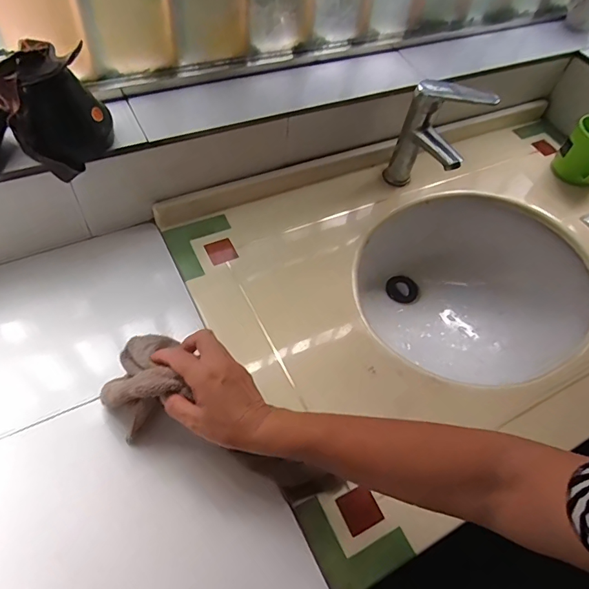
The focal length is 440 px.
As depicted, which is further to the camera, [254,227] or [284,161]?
[254,227]

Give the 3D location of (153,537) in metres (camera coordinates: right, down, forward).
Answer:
(-0.144, 0.247, 0.451)

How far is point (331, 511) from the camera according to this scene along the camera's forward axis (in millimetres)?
463

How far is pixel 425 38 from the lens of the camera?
2.479 feet

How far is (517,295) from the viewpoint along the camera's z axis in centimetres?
81.9

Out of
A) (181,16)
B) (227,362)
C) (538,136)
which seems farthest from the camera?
(538,136)

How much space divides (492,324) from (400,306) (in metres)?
0.180

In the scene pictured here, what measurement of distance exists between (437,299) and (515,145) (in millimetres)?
371

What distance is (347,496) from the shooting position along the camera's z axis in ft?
1.525

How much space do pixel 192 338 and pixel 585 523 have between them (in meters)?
0.354

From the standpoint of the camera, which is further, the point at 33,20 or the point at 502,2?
the point at 502,2

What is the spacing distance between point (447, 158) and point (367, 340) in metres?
0.294

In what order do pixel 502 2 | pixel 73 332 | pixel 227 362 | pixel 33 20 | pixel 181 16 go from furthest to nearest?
pixel 73 332 > pixel 502 2 > pixel 181 16 > pixel 33 20 > pixel 227 362

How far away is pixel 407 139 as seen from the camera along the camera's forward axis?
26.87 inches

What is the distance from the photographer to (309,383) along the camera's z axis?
53.7 centimetres

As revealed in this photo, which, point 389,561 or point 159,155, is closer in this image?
point 389,561

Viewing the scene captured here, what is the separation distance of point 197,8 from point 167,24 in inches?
1.73

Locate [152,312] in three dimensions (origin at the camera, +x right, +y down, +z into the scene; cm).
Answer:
(-34.1, 4.2, 106.1)

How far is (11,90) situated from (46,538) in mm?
443

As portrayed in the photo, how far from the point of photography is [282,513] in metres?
0.456

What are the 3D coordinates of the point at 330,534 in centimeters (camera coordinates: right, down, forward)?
(3.7, 24.5, 45.2)

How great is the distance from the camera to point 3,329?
812mm

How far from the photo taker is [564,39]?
0.870m
